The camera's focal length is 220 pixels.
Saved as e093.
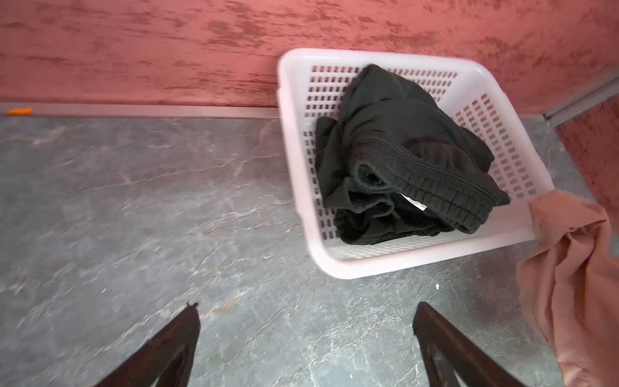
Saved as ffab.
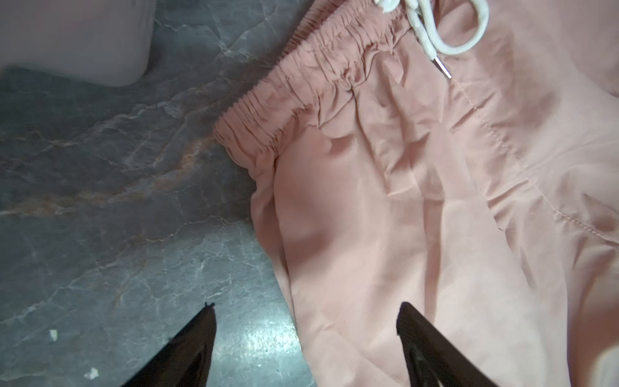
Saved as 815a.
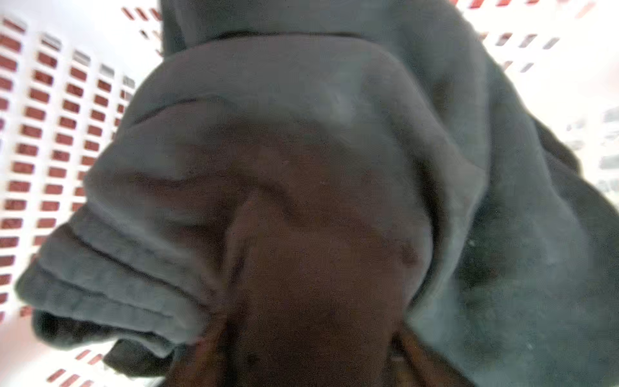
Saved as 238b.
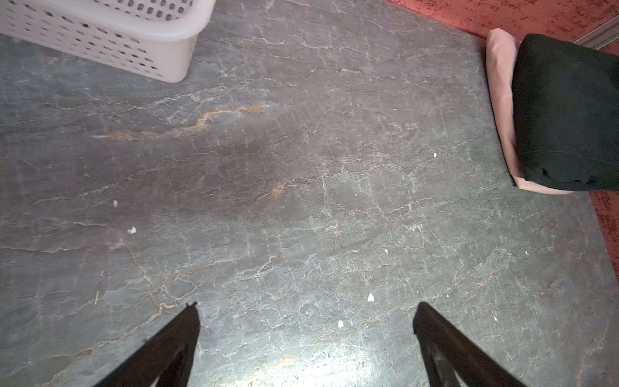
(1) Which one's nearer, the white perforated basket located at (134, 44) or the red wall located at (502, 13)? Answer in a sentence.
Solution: The white perforated basket is nearer.
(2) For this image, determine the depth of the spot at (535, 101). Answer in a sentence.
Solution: Its depth is about 0.387 m.
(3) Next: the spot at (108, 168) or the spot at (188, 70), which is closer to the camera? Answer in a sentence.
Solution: The spot at (108, 168) is nearer the lens.
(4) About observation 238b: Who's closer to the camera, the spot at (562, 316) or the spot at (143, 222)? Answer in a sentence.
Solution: It's the spot at (143, 222).
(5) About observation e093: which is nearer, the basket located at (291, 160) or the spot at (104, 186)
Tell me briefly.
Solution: Closer: the basket located at (291, 160)
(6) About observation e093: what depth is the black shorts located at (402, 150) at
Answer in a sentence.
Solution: The black shorts located at (402, 150) sit about 0.266 m away.
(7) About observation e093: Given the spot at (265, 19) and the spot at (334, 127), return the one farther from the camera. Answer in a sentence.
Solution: The spot at (334, 127) is deeper.
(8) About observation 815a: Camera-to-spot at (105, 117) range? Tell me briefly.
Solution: Depth: 0.163 m.
